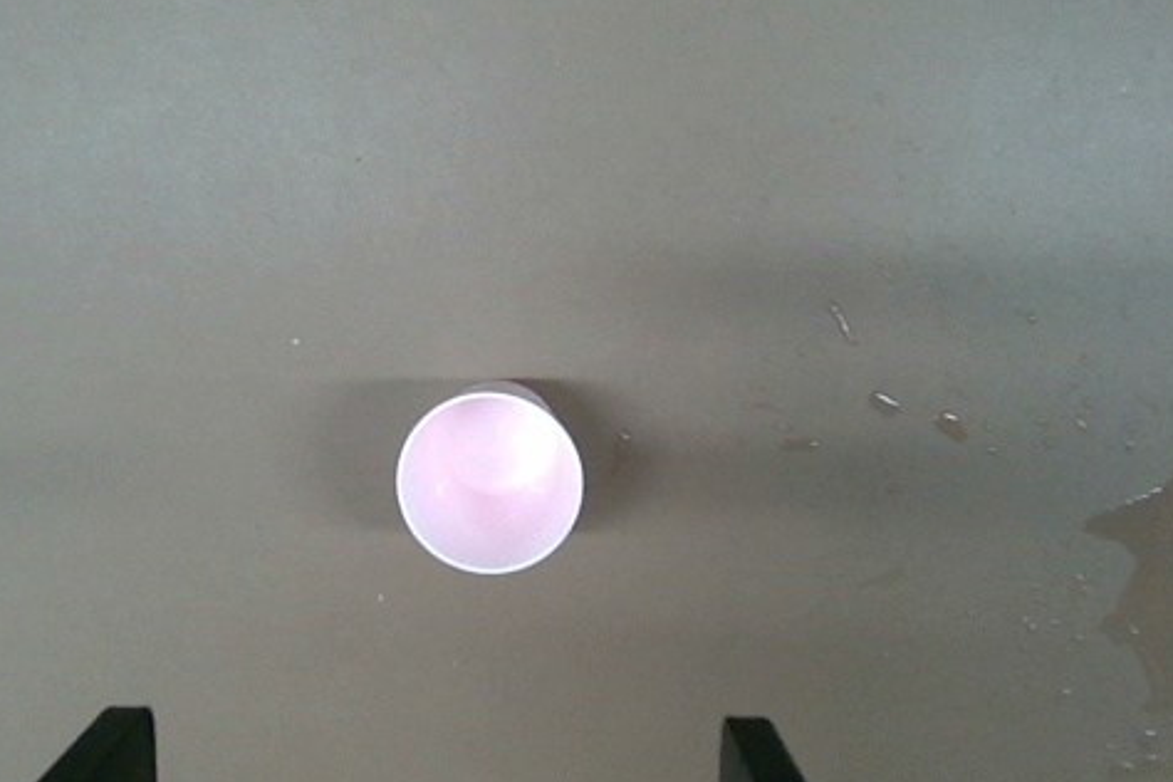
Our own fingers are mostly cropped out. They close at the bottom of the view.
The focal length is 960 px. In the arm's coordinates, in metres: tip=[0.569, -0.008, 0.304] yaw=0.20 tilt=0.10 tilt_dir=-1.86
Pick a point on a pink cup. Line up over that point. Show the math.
Pink cup: pixel (488, 476)
Where the gripper would land: (508, 425)
Gap right in the image ≈ -0.010 m
Gap up in the image ≈ -0.025 m
Image right, in the arm's axes = (cos(yaw), sin(yaw)) = (cos(0.20), sin(0.20)) = (0.980, 0.199)
Image up, in the arm's axes = (-sin(yaw), cos(yaw)) = (-0.199, 0.980)
Move = gap right × image right + gap up × image up = -0.010 × (0.980, 0.199) + (-0.025) × (-0.199, 0.980) = (-0.005, -0.026) m
Goal = tip + move = (0.569, -0.008) + (-0.005, -0.026) = (0.564, -0.034) m
Distance to move = √((-0.005)² + (-0.026)²) = 0.026 m
Lined up to begin with (within 0.02 m)? 0.026 ≥ 0.02, so no
